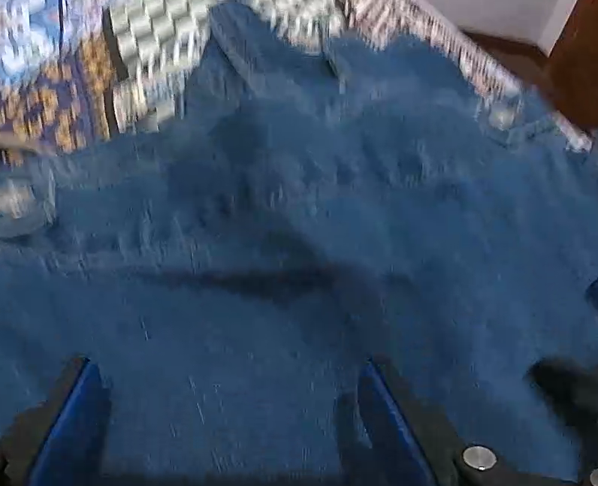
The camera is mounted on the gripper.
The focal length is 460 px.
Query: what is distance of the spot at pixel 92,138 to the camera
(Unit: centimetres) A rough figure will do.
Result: Around 28 cm
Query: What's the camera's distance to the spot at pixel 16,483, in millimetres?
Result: Around 61 mm
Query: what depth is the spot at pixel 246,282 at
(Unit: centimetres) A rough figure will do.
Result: Around 15 cm
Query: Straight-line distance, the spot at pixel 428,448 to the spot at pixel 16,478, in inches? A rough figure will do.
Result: Around 3 in
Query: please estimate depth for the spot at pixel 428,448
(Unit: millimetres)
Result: Around 80 mm
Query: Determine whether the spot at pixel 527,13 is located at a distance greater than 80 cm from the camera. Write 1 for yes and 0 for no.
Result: 1
